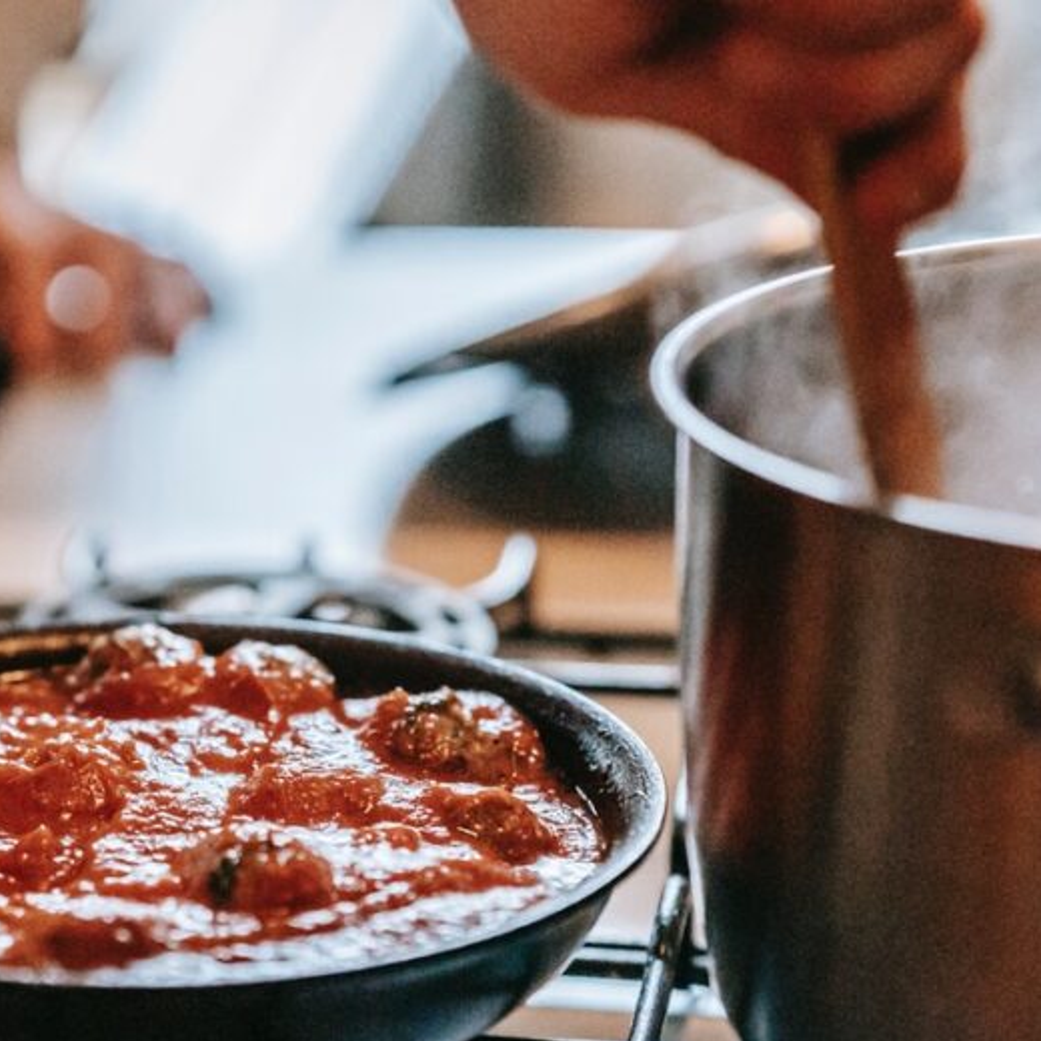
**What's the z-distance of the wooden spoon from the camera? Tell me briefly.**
Roughly 76.6 centimetres.

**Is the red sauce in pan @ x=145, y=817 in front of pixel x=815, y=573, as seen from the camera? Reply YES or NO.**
NO

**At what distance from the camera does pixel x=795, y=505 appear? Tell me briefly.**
About 70.4 centimetres from the camera.

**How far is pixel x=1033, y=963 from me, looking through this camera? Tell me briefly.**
Its depth is about 69.3 centimetres.

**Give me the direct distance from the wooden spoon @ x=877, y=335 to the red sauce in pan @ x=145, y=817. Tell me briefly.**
Somewhere around 21.1 centimetres.

